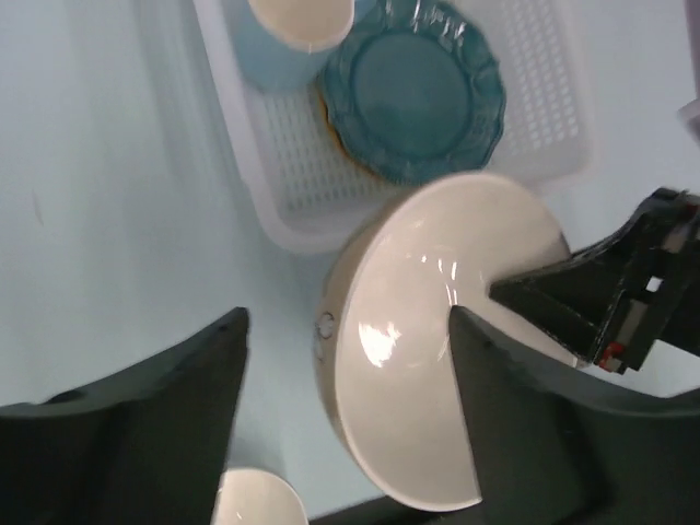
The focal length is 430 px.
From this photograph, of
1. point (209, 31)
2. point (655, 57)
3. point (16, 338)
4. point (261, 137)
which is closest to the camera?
point (209, 31)

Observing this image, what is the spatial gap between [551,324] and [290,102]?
12.10 inches

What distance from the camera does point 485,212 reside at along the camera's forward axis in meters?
0.252

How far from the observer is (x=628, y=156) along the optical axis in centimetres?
58.1

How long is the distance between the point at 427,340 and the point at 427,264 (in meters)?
0.048

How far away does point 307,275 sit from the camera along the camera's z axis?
0.415m

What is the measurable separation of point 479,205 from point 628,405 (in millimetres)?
193

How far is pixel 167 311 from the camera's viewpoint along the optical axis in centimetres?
36.9

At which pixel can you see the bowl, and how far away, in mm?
[438, 328], 271 mm

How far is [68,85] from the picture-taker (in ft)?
1.151

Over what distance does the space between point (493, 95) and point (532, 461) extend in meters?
0.449

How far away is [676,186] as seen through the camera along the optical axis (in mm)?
612

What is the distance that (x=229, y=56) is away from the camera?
0.983ft

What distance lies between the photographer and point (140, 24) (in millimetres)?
373

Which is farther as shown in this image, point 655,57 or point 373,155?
point 655,57

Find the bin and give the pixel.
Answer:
(287, 202)

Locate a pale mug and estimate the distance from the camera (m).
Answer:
(298,22), 0.310 m

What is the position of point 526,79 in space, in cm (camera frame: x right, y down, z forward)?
(18.9, -20.3, 46.3)

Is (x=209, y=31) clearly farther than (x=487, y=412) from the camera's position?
Yes

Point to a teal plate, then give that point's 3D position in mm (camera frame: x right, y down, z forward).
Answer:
(416,93), at (65, -178, 440)

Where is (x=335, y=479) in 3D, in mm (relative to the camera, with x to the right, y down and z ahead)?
(-18, 209, 415)
